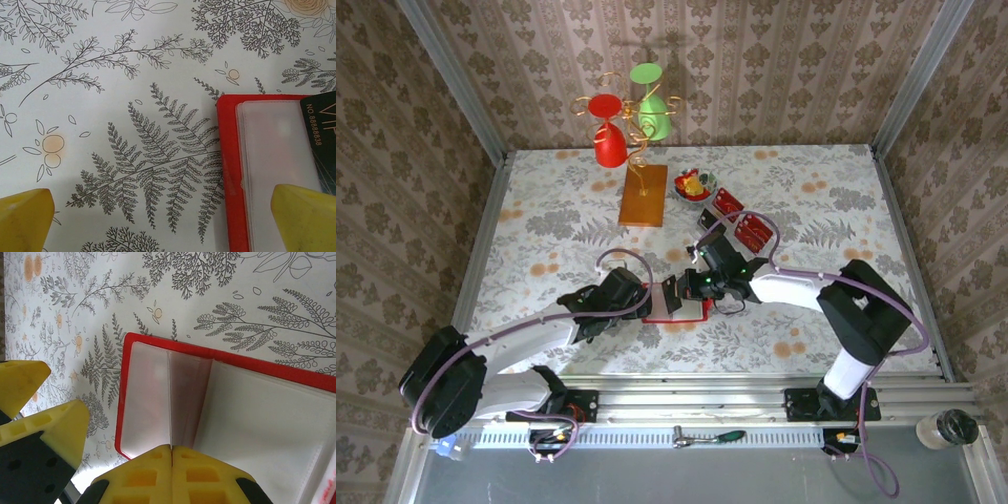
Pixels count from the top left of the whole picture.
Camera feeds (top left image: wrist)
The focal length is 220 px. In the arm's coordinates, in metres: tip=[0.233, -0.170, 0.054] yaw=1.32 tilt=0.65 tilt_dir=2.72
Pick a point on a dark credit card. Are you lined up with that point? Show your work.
Dark credit card: pixel (320, 123)
Where the gripper would land if lowered vertically: (153, 186)
Gap right in the image ≈ 0.098 m
Gap up in the image ≈ 0.036 m
Image right, in the arm's axes = (cos(yaw), sin(yaw)) = (cos(1.32), sin(1.32)) = (0.248, 0.969)
Image up, in the arm's axes = (-sin(yaw), cos(yaw)) = (-0.969, 0.248)
Move = gap right * image right + gap up * image up = 0.098 * (0.248, 0.969) + 0.036 * (-0.969, 0.248) = (-0.011, 0.104) m
Target = tip + move = (0.233, -0.170) + (-0.011, 0.104) = (0.222, -0.066) m
Distance to move = sqrt((-0.011)^2 + 0.104^2) = 0.105 m
Lined up (within 0.02 m)? 0.105 >= 0.02, so no
